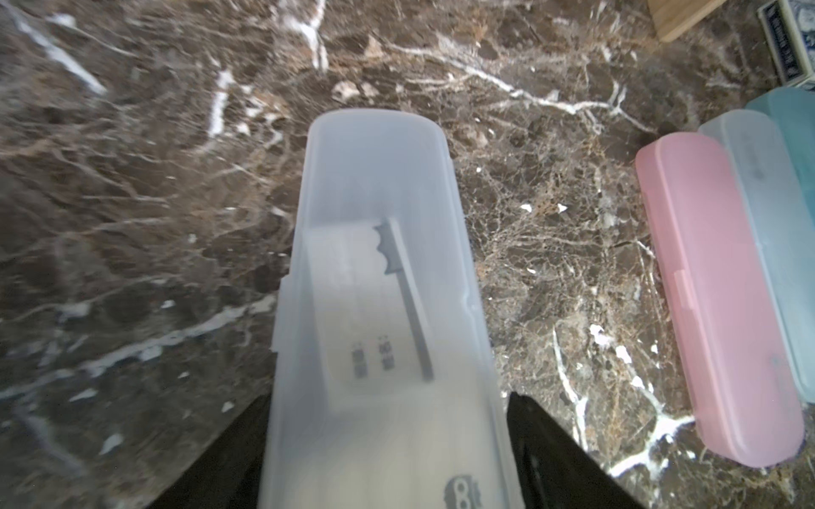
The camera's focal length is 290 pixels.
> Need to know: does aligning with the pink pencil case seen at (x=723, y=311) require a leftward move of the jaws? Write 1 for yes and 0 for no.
0
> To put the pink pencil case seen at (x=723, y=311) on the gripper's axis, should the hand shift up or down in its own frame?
down
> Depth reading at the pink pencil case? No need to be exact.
0.19 m
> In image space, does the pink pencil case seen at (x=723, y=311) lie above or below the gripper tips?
above
